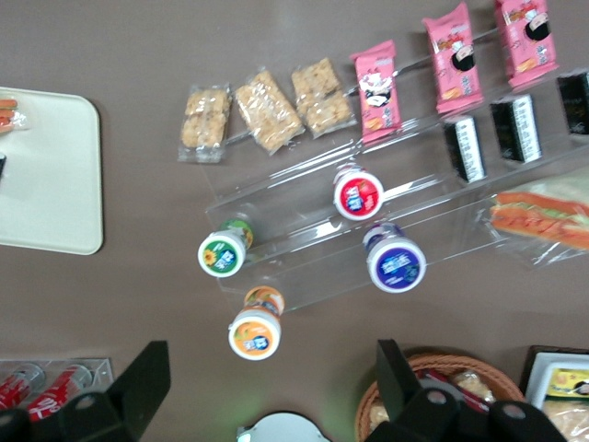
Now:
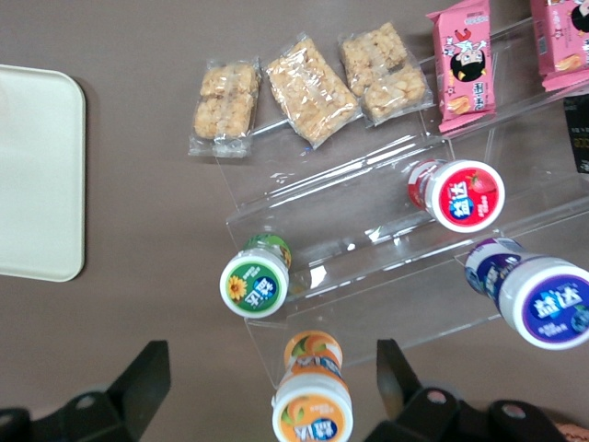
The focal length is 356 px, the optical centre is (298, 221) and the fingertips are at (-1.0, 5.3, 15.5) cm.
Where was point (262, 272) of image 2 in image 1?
[226, 246]
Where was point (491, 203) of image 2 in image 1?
[375, 200]
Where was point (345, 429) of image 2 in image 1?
[274, 342]
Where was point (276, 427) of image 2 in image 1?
[231, 342]
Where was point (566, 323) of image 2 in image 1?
[402, 277]
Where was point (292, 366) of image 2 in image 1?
[245, 307]
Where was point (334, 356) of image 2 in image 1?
[275, 302]
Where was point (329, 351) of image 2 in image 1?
[272, 298]
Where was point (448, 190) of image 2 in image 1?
[345, 192]
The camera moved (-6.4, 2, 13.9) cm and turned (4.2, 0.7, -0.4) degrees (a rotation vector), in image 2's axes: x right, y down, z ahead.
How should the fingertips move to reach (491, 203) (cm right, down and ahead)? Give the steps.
Same point in image 1: (375, 200)
Lens distortion: small
Without the rotation = (375, 200) rotated by (-4.2, -0.7, 0.4) degrees = (370, 227)
Shift in x = 370 - 491 = -121 px
Pixels from centre = 370 - 298 = 72 px
Depth = (focal length * move right - pixels from centre * move ahead) / shift = (356 * (-6.4) - 72 * 13.9) / (-121) = (-2278.4 - 1000.8) / (-121) = -3279.2 / (-121) = 27.1 cm
Right of the camera ≈ 14.9 cm
Down from the camera ≈ -1.4 cm
From the fingertips = (right, down, depth) - fingertips = (14.9, -1.4, 27.1) - (-1.0, 5.3, 15.5) = (15.9, -6.7, 11.6) cm
Is that point where the fingertips would close? no
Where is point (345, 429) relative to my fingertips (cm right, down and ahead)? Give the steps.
Same point in image 1: (274, 342)
Lens distortion: small
Without the rotation = (274, 342) rotated by (-4.2, -0.7, 0.4) degrees = (268, 372)
Shift in x = 268 - 345 = -77 px
Pixels from centre = 268 - 298 = -30 px
Depth = (focal length * move right - pixels from centre * move ahead) / shift = (356 * (-6.4) - (-30) * 13.9) / (-77) = (-2278.4 - (-417)) / (-77) = -1861.4 / (-77) = 24.2 cm
Right of the camera ≈ 3.2 cm
Down from the camera ≈ 14.3 cm
From the fingertips = (right, down, depth) - fingertips = (3.2, 14.3, 24.2) - (-1.0, 5.3, 15.5) = (4.2, 9.0, 8.7) cm
Is that point where the fingertips would close? no
